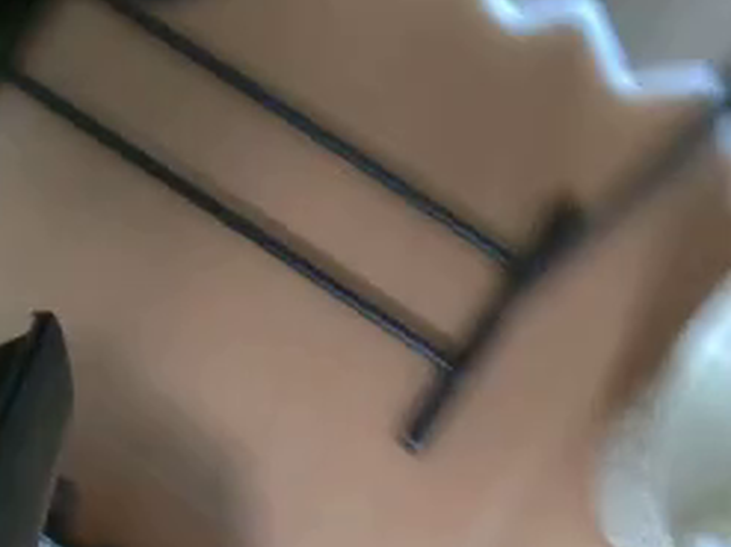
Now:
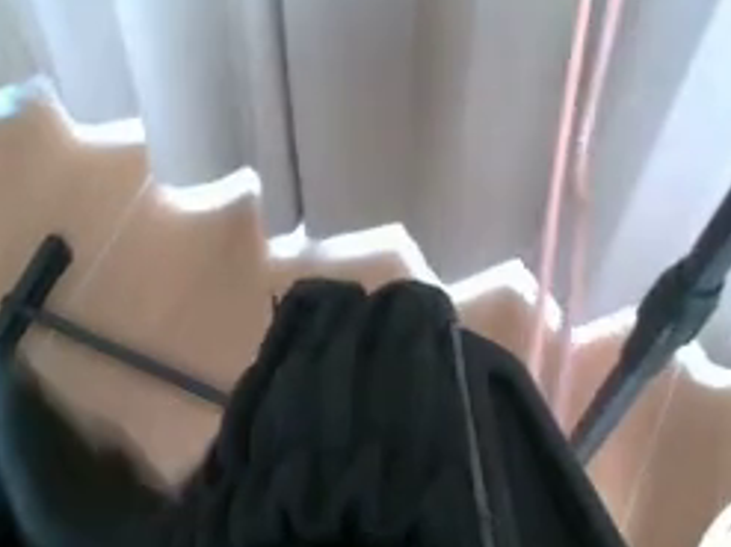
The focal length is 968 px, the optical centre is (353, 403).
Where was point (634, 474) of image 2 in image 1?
[658, 239]
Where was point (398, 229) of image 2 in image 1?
out of view
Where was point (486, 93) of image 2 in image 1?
out of view
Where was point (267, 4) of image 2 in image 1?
out of view
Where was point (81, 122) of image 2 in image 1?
out of view
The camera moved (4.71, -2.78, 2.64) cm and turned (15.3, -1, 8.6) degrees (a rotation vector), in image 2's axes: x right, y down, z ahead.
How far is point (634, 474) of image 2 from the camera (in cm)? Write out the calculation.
In image 1: (658, 239)
Lens distortion: small
Without the rotation = (658, 239) rotated by (-15.3, 1, -8.6) degrees = (663, 454)
Disparity in x = 663 - 634 = 29 px
Pixels from centre = 663 - 353 = 310 px
Depth = (focal length × move right - pixels from centre × move ahead) / disparity = (968 × 4.71 - 310 × 2.64) / 29 = (4559.28 - 818.4) / 29 = 3740.88 / 29 = 129.0 cm
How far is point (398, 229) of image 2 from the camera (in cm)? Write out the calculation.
In image 1: out of view, so can't triangulate
Depth by eye ≈ 141.2 cm
